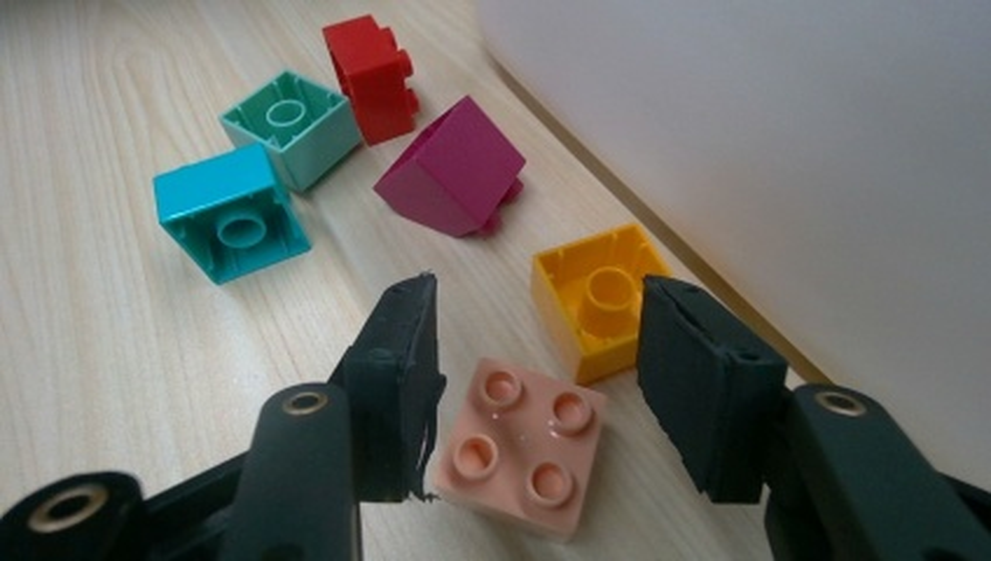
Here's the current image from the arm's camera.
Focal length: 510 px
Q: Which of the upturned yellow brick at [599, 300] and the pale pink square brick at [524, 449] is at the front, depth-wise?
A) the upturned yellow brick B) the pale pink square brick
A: B
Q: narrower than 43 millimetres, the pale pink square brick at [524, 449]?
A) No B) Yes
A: B
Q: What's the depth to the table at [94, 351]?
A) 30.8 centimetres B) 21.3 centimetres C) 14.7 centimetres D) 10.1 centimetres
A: C
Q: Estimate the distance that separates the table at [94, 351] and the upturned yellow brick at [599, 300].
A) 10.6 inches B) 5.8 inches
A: B
